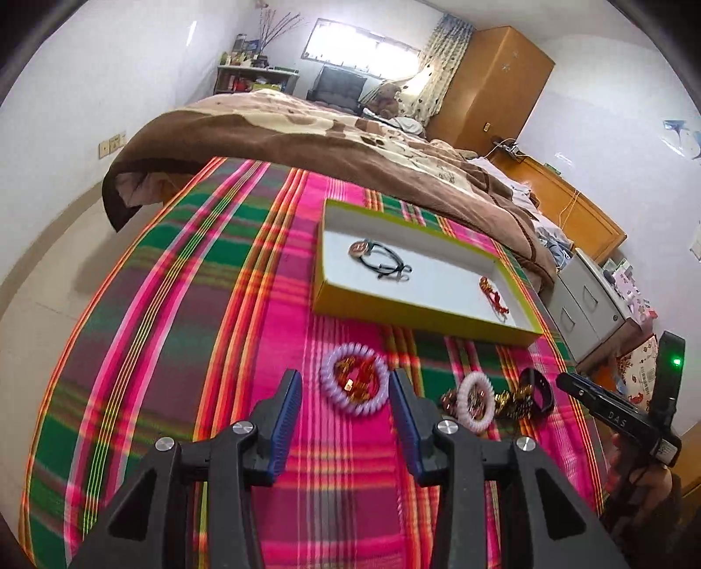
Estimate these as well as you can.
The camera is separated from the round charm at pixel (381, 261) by 300 mm.
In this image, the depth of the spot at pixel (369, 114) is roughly 2067 mm.
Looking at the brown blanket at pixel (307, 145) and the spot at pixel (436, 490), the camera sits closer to the spot at pixel (436, 490).
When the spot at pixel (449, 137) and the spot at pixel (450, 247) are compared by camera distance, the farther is the spot at pixel (449, 137).
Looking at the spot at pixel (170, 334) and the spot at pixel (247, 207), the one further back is the spot at pixel (247, 207).
